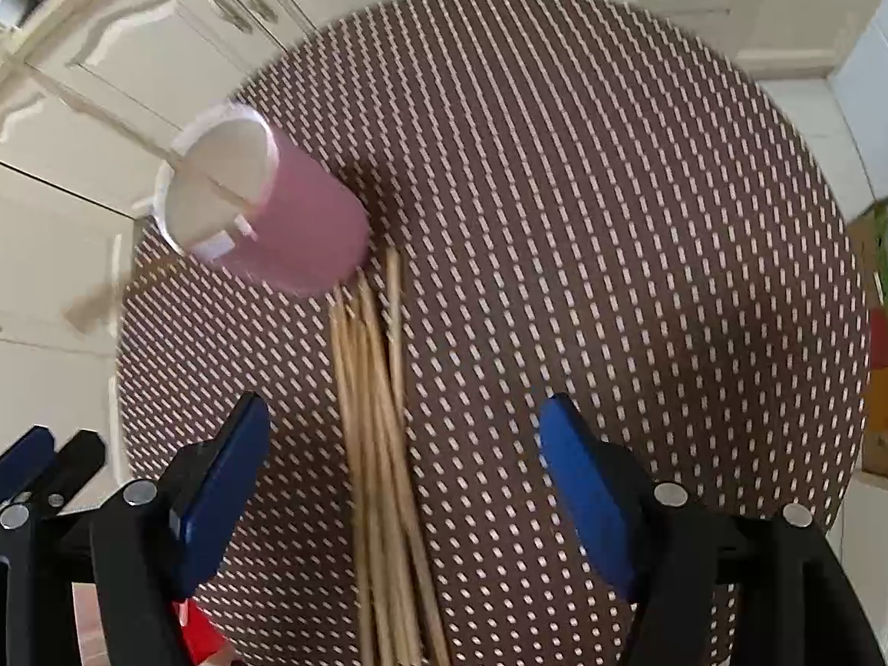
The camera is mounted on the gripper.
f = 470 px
Q1. Am I right that the pink paper cup is wider than 30 mm? Answer in JSON.
A1. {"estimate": true}

Q2. Say which is nearer to the lens: the pink paper cup or the round brown dotted table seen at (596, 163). Answer in JSON.
A2. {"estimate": "pink paper cup"}

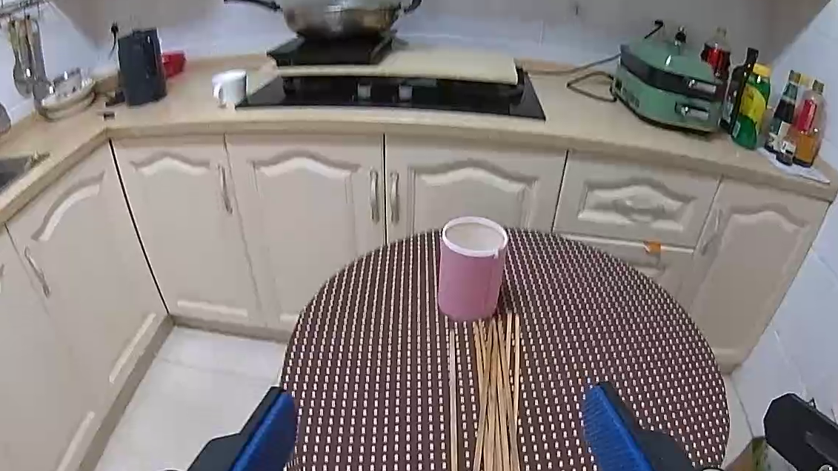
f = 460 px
Q3. Am I right that the pink holder is wider than 200 mm? Answer in JSON.
A3. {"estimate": false}

Q4. Say which is nearer to the lens: the chopsticks or the pink holder. Answer in JSON.
A4. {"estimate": "chopsticks"}

